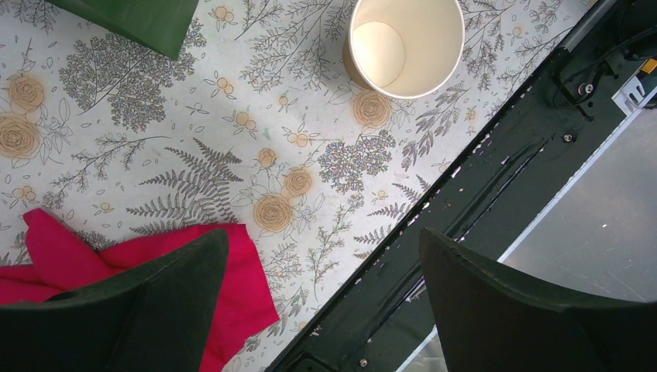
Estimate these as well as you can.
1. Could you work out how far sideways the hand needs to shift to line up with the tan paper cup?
Right: 7.2 centimetres.
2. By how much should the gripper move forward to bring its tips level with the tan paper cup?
22.9 centimetres.
